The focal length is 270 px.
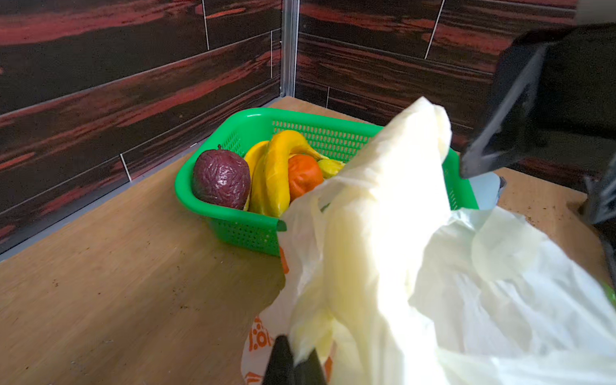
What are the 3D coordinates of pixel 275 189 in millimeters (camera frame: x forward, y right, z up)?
(336, -41, 3)

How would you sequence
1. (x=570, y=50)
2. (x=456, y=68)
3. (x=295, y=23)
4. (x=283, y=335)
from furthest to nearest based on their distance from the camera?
(x=295, y=23) > (x=456, y=68) > (x=570, y=50) > (x=283, y=335)

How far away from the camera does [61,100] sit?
350mm

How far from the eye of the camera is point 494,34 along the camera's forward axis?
0.54m

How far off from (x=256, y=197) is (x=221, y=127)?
0.14m

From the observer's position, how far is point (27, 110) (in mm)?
324

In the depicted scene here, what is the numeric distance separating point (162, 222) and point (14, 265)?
0.18 metres

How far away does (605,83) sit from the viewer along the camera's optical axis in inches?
5.83

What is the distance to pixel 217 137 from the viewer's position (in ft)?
1.33

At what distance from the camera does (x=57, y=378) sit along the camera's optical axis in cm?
25.0

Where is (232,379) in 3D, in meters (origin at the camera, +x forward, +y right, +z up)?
(0.266, -0.077, -0.176)

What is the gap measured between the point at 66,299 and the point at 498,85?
1.497ft

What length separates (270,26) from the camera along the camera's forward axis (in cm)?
67.9

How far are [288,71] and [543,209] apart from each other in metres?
0.65

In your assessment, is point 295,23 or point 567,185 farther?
point 295,23

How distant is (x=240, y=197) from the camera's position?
1.092ft

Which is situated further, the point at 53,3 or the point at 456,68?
the point at 456,68

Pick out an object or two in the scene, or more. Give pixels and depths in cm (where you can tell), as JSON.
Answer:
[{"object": "dark purple ball", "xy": [222, 179], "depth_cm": 31.8}, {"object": "pale blue pouch", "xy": [488, 189], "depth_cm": 46.8}, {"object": "green basket", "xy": [227, 222]}, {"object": "orange", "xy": [305, 176], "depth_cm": 40.6}]
